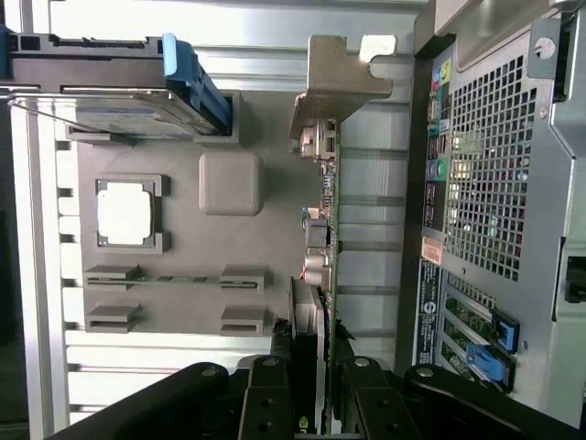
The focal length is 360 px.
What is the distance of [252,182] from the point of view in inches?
6.52

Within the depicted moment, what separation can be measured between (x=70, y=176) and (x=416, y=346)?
1.092 feet

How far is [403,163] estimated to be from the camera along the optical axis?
0.310 m

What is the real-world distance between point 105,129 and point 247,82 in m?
0.119

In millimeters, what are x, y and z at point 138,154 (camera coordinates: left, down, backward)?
(129, -58, -300)

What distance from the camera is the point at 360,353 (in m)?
0.328

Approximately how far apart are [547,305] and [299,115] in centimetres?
13.2

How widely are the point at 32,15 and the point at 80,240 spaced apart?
0.190 metres

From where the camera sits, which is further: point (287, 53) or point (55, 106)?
point (287, 53)

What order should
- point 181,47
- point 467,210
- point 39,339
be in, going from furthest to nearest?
point 39,339
point 467,210
point 181,47

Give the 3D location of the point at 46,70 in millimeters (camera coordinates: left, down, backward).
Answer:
(103, -64, -149)

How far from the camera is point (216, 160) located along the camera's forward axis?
0.541 feet

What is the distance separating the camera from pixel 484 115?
21.1cm

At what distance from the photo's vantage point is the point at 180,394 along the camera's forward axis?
8.8 centimetres

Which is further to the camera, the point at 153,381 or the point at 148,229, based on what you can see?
the point at 153,381

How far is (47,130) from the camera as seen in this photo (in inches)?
12.01

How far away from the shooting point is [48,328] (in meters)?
0.326

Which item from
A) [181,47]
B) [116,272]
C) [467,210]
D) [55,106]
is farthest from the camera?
[116,272]

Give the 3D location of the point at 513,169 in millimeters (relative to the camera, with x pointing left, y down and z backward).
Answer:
(-111, -28, -179)

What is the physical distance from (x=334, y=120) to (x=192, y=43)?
0.221m

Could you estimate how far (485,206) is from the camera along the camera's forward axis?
0.205 metres

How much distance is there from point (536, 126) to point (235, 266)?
0.234m

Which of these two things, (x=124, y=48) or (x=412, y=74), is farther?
(x=412, y=74)
